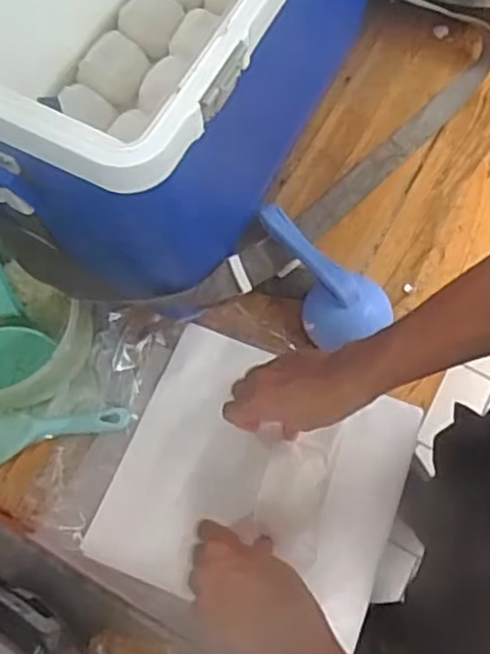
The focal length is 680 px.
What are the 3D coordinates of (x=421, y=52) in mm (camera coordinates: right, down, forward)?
(233, -363, 857)

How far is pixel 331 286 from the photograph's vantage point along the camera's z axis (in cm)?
70.6

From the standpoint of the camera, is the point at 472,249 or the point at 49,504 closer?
the point at 49,504

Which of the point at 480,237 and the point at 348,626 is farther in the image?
the point at 480,237

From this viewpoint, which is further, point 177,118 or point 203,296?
point 203,296

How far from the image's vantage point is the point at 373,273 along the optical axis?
764mm

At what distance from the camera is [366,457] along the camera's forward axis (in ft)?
2.283

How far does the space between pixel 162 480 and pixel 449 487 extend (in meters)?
0.286

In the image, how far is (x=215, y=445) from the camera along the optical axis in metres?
0.716

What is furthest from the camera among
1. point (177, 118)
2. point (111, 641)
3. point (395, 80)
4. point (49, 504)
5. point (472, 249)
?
point (395, 80)

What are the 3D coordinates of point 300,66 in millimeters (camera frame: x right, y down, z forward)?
(59, -278, 699)

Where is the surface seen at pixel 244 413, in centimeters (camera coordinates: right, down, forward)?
(0.0, 7.9, 65.2)

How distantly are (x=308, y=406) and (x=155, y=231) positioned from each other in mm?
228

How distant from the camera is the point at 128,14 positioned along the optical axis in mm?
780

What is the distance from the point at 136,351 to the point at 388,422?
0.910 ft

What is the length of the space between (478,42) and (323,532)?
634mm

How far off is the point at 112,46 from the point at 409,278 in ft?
1.409

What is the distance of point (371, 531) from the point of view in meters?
0.669

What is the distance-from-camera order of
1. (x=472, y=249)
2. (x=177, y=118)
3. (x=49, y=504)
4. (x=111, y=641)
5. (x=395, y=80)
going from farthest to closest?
(x=395, y=80) > (x=472, y=249) > (x=49, y=504) > (x=111, y=641) > (x=177, y=118)

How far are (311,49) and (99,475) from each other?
19.24 inches

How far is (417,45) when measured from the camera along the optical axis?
0.857m

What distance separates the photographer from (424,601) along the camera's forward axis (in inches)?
25.50

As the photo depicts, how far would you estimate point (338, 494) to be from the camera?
2.232 feet
